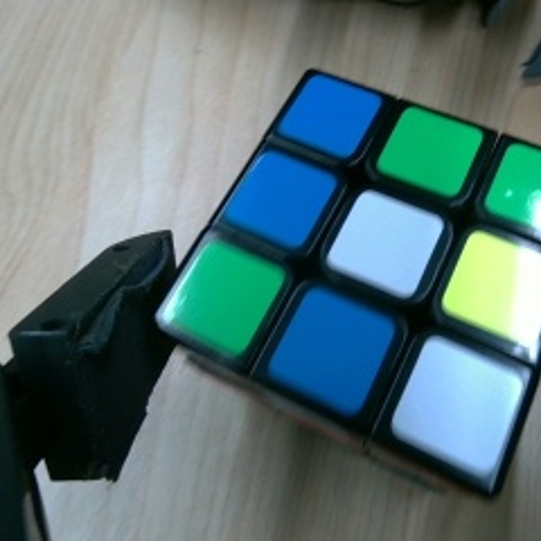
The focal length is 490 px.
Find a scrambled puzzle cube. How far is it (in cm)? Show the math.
Location: (364, 298)
Edge pixels: (320, 424), (434, 110)
Span in the image = sqrt((434 - 320)**2 + (424 - 110)**2) = 334 px
True span ~ 5.0 cm
Depth = focal length * true span / span in the image = 490 * 5.0 / 334 = 7.3 cm
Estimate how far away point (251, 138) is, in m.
0.155
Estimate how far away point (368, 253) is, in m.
0.069
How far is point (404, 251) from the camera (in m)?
0.069
